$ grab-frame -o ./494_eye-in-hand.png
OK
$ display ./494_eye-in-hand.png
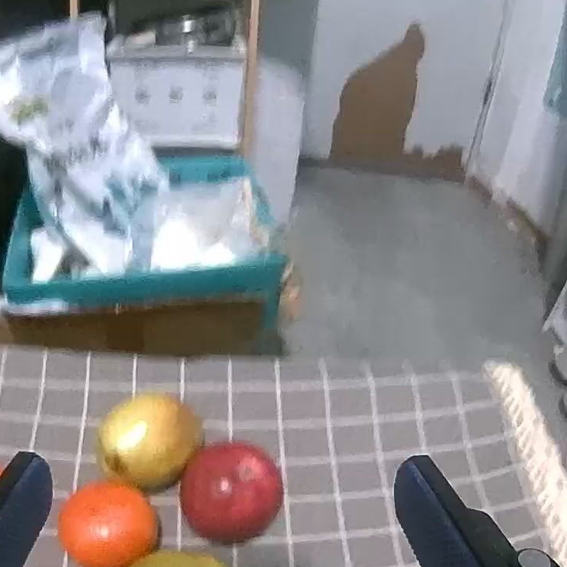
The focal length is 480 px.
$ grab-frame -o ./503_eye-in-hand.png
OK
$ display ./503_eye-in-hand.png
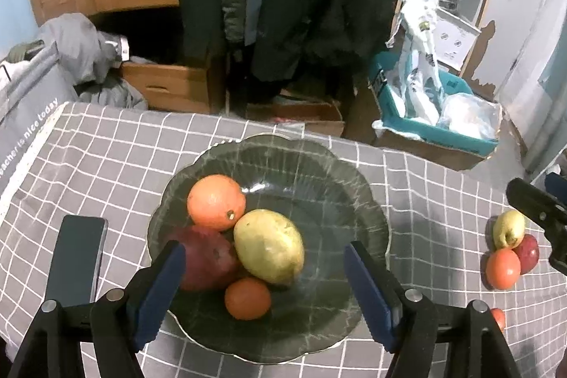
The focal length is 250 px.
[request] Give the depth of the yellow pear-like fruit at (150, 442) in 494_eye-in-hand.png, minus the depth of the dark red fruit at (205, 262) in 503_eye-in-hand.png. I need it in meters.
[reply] 0.101 m.
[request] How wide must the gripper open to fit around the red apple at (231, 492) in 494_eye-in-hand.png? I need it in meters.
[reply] 0.069 m.
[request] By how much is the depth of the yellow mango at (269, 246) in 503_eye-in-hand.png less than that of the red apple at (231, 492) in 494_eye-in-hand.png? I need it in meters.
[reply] 0.071 m.
